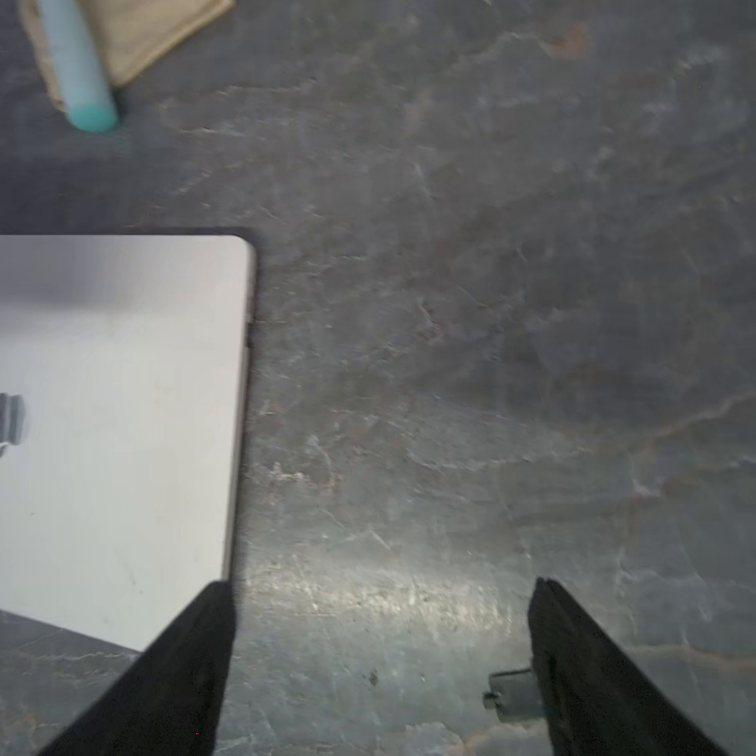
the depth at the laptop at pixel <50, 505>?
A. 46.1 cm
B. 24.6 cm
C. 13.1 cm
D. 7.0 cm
B
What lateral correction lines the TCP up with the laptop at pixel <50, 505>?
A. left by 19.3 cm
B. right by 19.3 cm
A
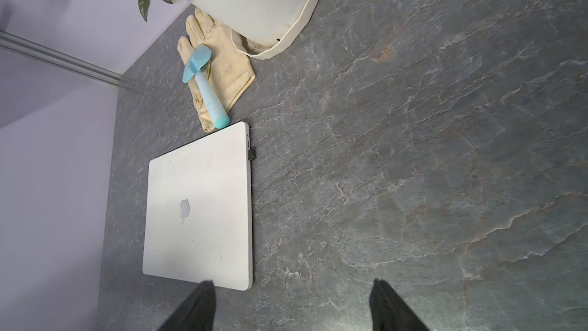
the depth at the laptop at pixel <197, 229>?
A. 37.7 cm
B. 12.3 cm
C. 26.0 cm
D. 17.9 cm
A
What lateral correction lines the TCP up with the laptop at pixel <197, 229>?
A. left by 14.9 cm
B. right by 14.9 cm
A
